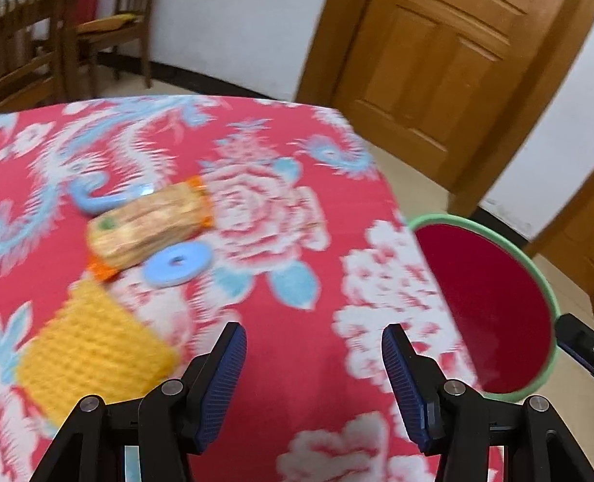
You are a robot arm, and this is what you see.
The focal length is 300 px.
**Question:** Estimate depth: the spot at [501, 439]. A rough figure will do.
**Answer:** 5 centimetres

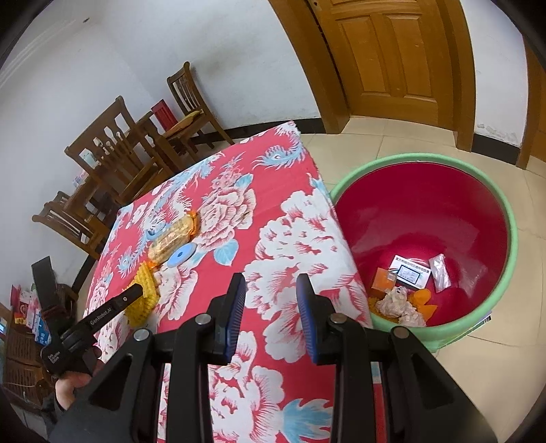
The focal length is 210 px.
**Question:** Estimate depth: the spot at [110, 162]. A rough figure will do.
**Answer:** 85 centimetres

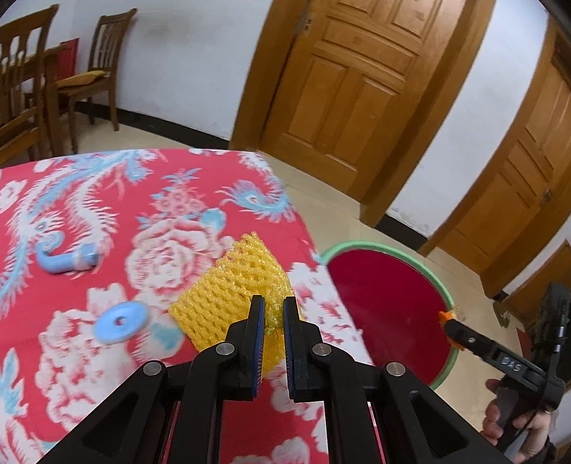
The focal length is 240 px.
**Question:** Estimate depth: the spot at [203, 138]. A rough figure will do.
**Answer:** 134 centimetres

